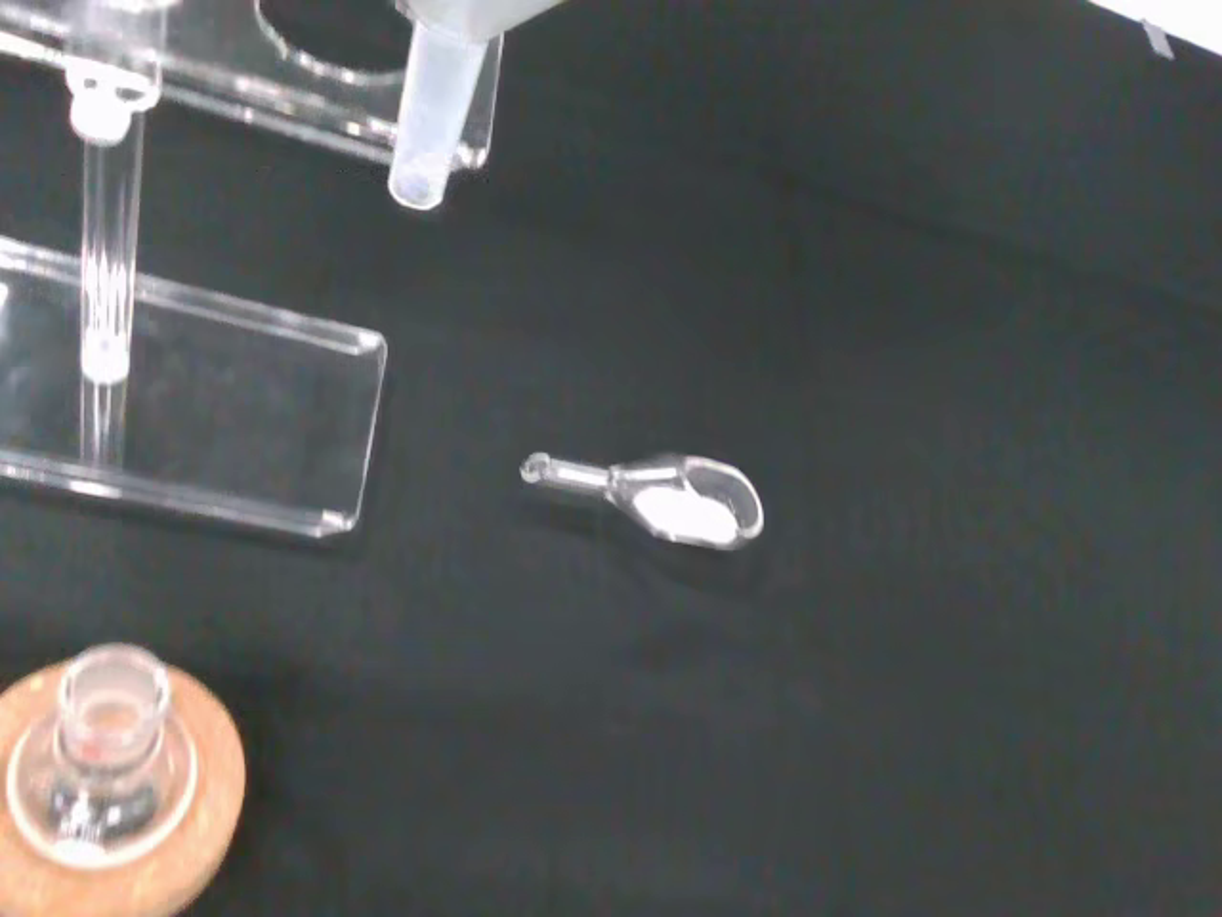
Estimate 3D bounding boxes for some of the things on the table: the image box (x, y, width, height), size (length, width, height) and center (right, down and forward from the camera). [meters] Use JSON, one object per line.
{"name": "clear glass scoop", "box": [521, 453, 243, 97], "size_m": [0.106, 0.029, 0.022], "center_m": [0.016, 0.016, 0.494]}

